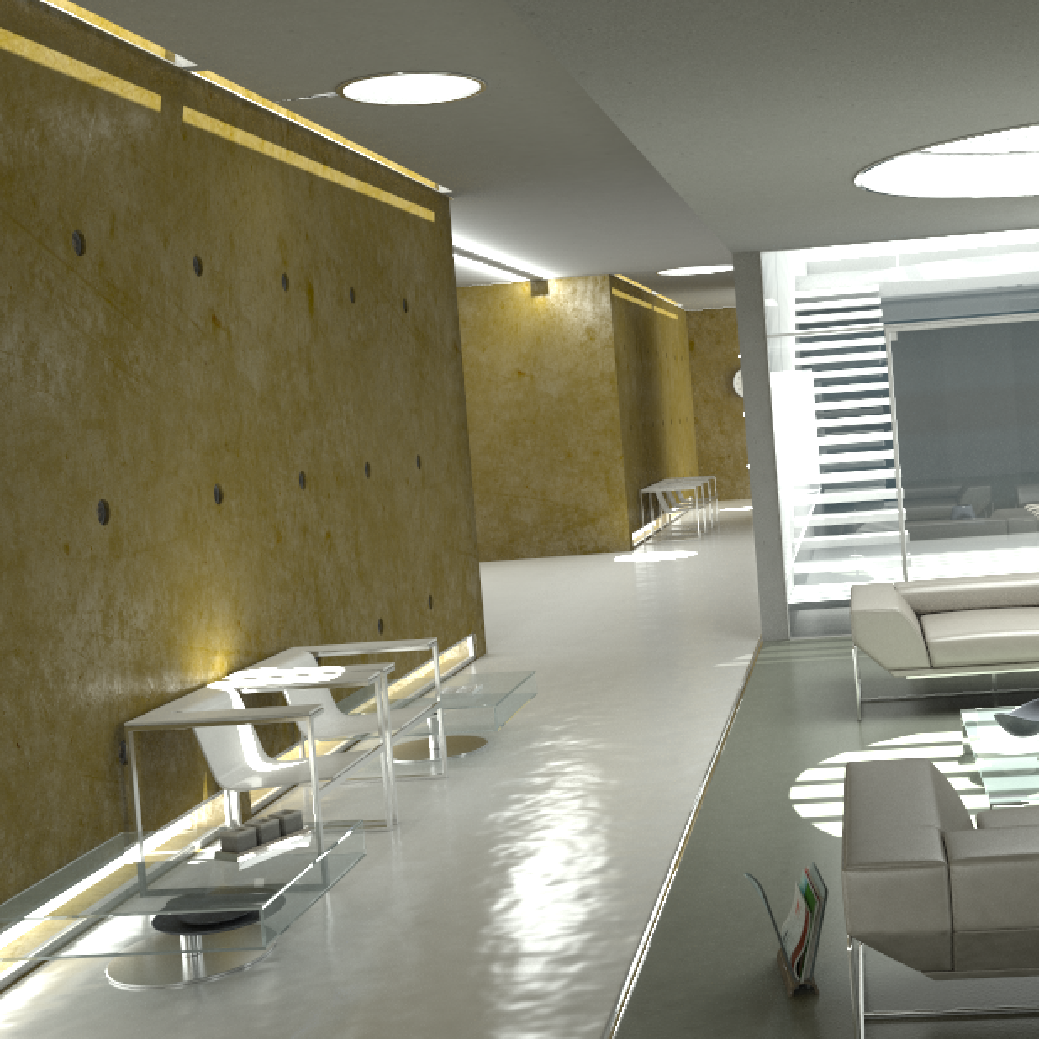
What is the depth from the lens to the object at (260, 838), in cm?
504.2
